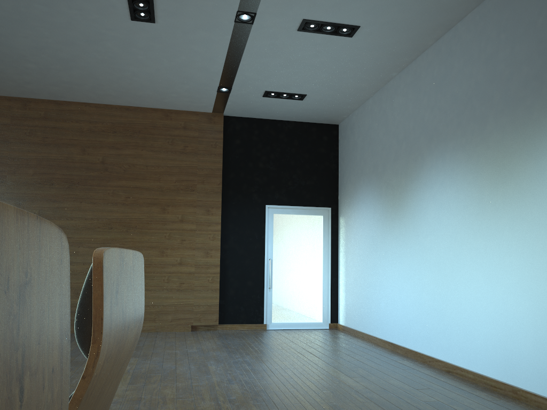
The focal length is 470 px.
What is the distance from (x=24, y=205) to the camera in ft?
24.3

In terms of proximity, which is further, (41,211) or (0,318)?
(41,211)

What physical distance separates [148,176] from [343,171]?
3.36 m

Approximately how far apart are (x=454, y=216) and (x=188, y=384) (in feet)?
10.5

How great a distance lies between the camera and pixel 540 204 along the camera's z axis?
12.6 ft

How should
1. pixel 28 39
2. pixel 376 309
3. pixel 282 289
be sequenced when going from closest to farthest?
pixel 28 39 → pixel 376 309 → pixel 282 289

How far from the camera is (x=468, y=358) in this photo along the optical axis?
4697mm

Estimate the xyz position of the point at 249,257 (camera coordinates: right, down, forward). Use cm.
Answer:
(-42, 52, 818)

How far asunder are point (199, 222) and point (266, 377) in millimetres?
3829

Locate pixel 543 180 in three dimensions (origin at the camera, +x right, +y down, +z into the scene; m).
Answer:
(2.18, -0.37, 3.81)

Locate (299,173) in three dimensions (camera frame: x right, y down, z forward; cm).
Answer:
(46, -95, 849)

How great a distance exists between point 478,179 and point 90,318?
4.48m

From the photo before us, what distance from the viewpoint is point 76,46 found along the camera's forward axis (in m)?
5.73

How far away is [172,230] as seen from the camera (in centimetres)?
785

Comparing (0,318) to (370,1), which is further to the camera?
(370,1)

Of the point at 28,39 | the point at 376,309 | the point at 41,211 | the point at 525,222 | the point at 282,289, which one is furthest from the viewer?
the point at 282,289

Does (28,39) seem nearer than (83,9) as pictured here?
No

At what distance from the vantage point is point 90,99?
7565 mm

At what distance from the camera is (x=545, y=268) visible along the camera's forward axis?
376 cm

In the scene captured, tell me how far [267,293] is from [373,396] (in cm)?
431

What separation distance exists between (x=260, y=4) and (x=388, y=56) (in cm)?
192

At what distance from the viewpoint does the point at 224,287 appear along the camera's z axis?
805 centimetres

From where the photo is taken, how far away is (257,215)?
8.27 m
